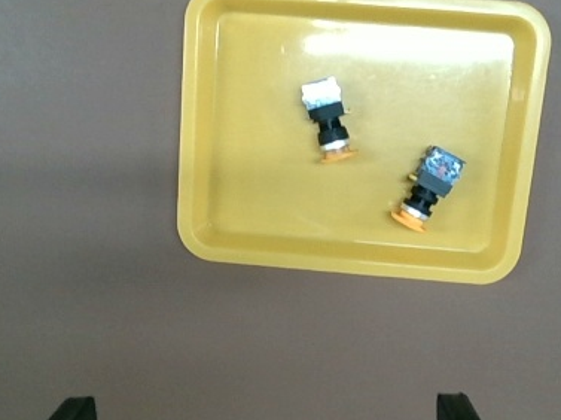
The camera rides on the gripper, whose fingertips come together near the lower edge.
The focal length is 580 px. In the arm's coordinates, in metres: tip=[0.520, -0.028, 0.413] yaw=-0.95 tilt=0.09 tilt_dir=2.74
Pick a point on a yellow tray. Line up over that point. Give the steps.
Yellow tray: at (439, 70)
Going straight down, the gripper lands at: (322, 188)
Gap right in the picture ≈ 0.112 m
Gap up in the picture ≈ 0.112 m
Picture right, in the arm's axes = (cos(yaw), sin(yaw)) = (cos(-0.95), sin(-0.95)) = (0.582, -0.813)
Picture up, in the arm's axes = (-sin(yaw), cos(yaw)) = (0.813, 0.582)
Move = gap right · picture right + gap up · picture up = 0.112 · (0.582, -0.813) + 0.112 · (0.813, 0.582) = (0.156, -0.026) m
Goal = tip + move = (0.520, -0.028) + (0.156, -0.026) = (0.676, -0.054) m
Distance to move = √(0.156² + (-0.026)²) = 0.158 m
Lined up already (within 0.02 m)? 0.158 ≥ 0.02, so no
